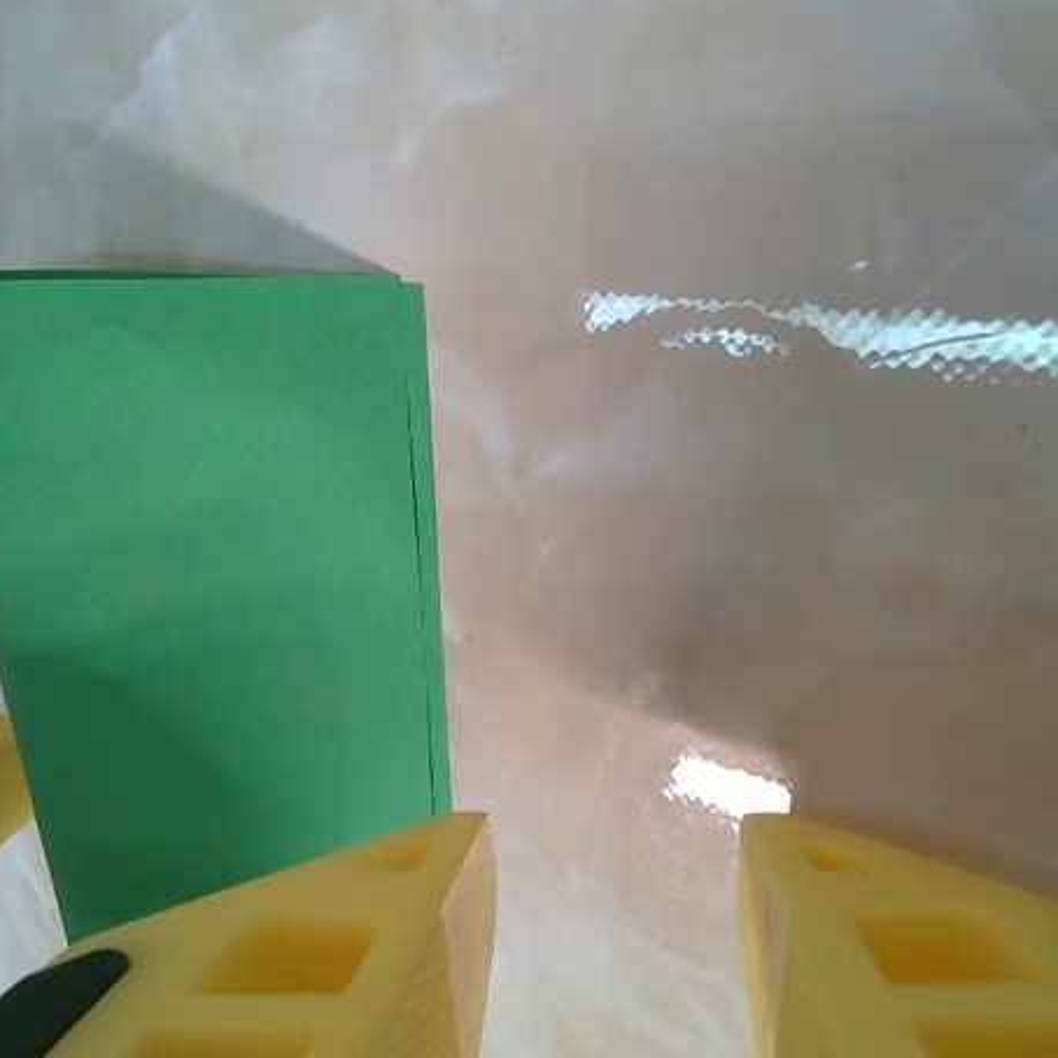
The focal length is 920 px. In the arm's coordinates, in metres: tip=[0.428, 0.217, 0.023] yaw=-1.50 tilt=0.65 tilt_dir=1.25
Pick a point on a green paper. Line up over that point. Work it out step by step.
Green paper: at (189, 457)
Where the gripper would land: (688, 797)
Offset right in the picture ≈ -0.059 m
Offset up in the picture ≈ 0.037 m
Picture right, in the arm's axes = (cos(yaw), sin(yaw)) = (cos(-1.50), sin(-1.50)) = (0.071, -0.997)
Picture up, in the arm's axes = (-sin(yaw), cos(yaw)) = (0.997, 0.071)
Move = offset right × picture right + offset up × picture up = -0.059 × (0.071, -0.997) + 0.037 × (0.997, 0.071) = (0.033, 0.061) m
Goal = tip + move = (0.428, 0.217) + (0.033, 0.061) = (0.461, 0.278) m
Distance to move = √(0.033² + 0.061²) = 0.069 m
Lined up before moving (within 0.02 m)? 0.069 ≥ 0.02, so no
